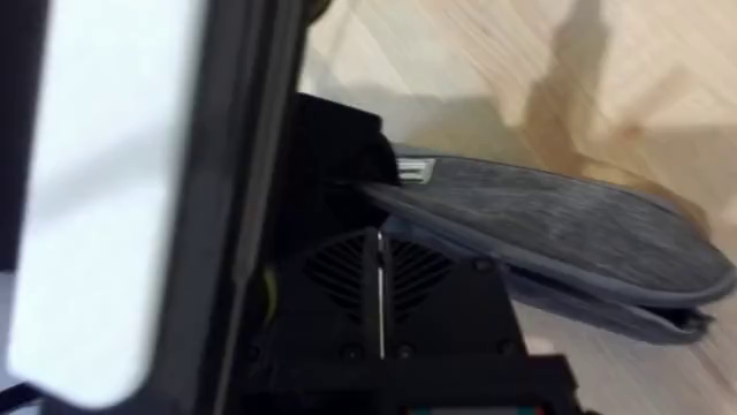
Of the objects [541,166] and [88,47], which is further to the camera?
[541,166]

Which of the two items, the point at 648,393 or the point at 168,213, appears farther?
the point at 648,393

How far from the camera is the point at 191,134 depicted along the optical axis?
0.227ft

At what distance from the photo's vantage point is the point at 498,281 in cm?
11.1

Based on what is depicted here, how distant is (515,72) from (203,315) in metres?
0.267

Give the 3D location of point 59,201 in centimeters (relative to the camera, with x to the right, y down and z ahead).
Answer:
(-5.4, 0.0, 7.2)

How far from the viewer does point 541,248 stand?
0.678ft

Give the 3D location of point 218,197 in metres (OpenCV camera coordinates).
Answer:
(-0.027, -0.001, 0.073)

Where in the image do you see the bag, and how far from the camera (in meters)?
(553, 226), 0.217 meters

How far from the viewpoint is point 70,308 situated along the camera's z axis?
0.074m

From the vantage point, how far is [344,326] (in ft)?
0.322

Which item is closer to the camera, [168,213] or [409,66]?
[168,213]

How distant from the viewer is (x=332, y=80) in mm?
353

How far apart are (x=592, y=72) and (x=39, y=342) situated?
0.292 meters

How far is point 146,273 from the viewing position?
7.1cm

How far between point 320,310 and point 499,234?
0.442ft

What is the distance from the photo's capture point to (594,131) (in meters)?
0.267

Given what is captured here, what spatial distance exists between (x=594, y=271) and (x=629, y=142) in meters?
0.107
